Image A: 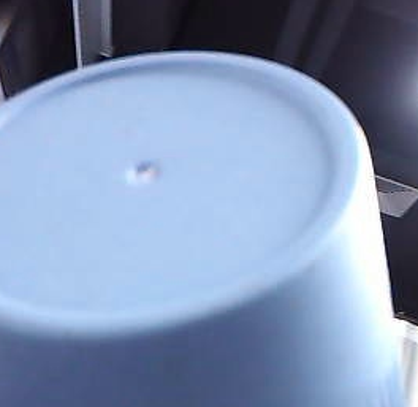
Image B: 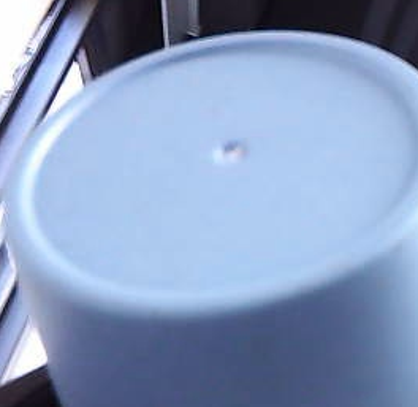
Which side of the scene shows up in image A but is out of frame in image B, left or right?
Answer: right
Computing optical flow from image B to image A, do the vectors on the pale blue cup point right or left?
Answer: left
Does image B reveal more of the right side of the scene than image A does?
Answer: no
